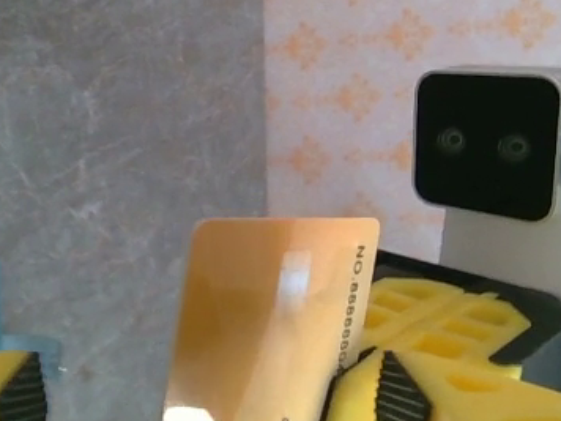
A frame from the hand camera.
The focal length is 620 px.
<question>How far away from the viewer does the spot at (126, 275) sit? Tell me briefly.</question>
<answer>The camera is separated from the spot at (126, 275) by 16.9 inches.</answer>
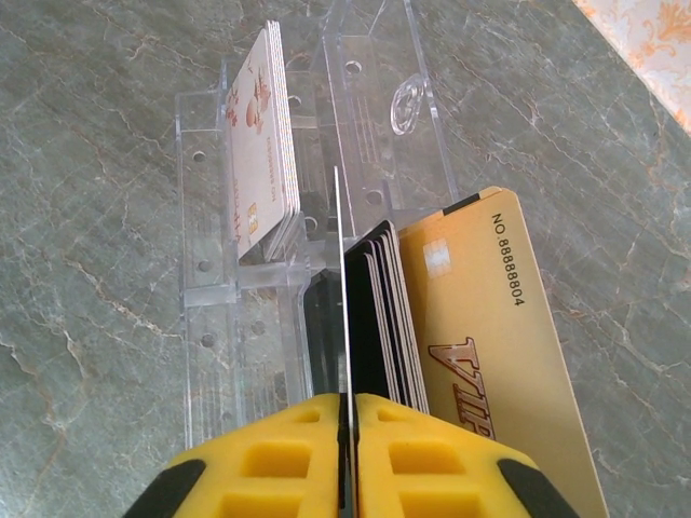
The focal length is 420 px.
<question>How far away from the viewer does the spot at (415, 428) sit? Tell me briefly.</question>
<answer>The camera is separated from the spot at (415, 428) by 2.9 inches.</answer>
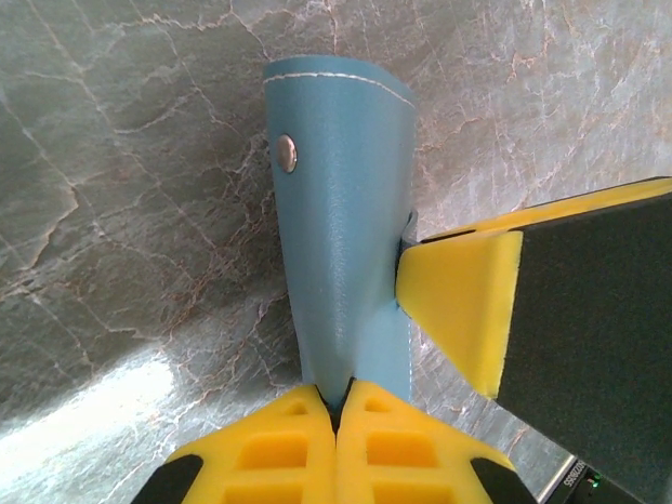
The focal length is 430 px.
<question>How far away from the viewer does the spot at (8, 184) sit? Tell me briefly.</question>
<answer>The camera is separated from the spot at (8, 184) by 3.2 inches.</answer>
